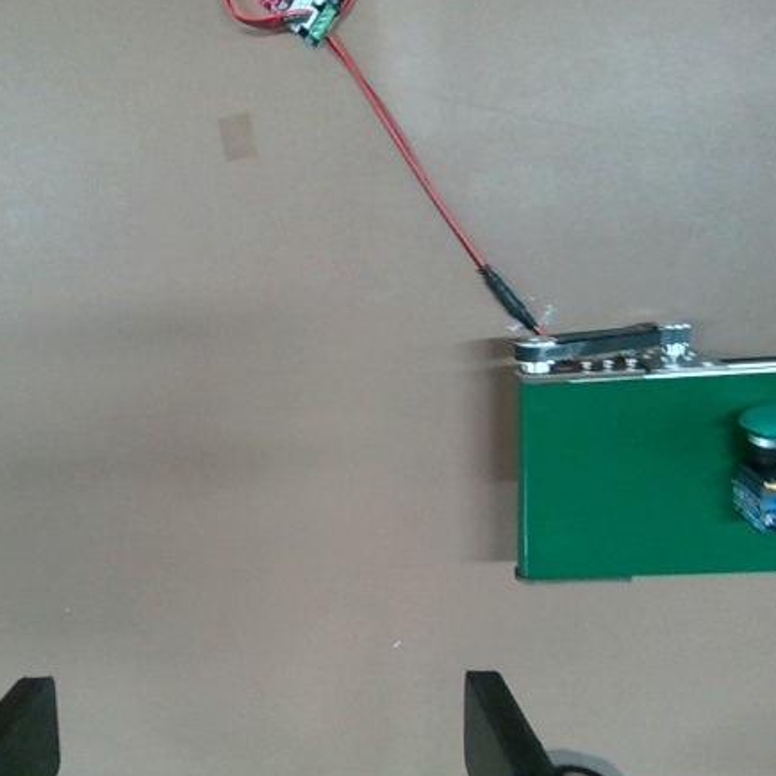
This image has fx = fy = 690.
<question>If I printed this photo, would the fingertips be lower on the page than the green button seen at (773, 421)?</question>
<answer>yes</answer>
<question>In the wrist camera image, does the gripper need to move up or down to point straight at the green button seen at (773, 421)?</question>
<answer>up</answer>
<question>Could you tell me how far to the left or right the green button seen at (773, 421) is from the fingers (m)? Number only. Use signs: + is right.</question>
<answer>+0.315</answer>
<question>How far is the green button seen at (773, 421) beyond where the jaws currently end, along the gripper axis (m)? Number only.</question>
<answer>0.291</answer>
